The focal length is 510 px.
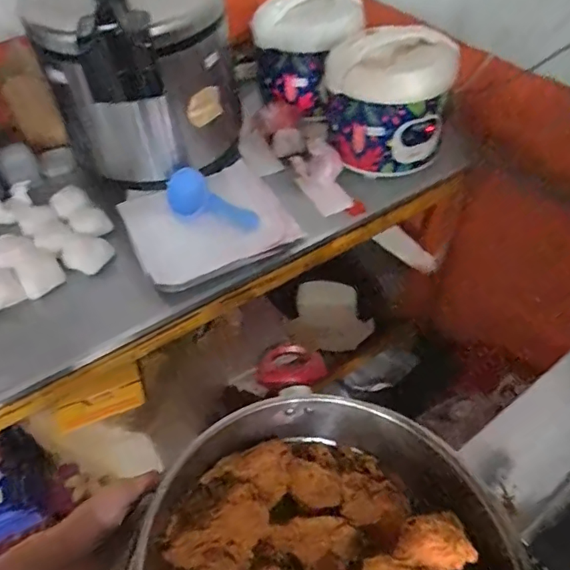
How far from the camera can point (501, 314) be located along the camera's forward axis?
1.443 meters

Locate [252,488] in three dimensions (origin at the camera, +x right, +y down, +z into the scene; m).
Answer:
(-0.033, 0.202, 0.508)

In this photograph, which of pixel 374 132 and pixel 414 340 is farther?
pixel 414 340

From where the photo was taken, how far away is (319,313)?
5.281 ft

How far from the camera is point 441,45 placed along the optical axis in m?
0.987

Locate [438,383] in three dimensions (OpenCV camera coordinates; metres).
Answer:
(0.453, 0.292, 1.506)

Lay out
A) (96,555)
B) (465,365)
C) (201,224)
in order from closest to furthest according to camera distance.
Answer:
(96,555) < (201,224) < (465,365)

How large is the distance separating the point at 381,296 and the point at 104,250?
0.902 metres

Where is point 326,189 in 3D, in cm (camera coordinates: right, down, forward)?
(9.2, -21.0, 112.3)

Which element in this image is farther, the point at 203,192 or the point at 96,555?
the point at 203,192

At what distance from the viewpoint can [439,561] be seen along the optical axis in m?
0.451

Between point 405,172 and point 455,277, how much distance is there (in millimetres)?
548

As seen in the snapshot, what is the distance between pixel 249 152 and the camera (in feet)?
3.908

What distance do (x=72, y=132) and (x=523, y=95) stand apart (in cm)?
99.5

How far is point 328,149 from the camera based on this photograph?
3.570 ft

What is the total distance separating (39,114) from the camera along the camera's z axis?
1.076 m

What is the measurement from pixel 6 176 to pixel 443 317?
1215 mm

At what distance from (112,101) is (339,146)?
0.451 m

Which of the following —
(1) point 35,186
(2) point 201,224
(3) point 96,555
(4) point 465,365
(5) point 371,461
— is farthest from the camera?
(4) point 465,365

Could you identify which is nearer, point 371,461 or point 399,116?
point 371,461

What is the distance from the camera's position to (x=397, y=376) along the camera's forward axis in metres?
1.564

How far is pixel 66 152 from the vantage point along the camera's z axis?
1.175m

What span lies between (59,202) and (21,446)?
0.593 metres
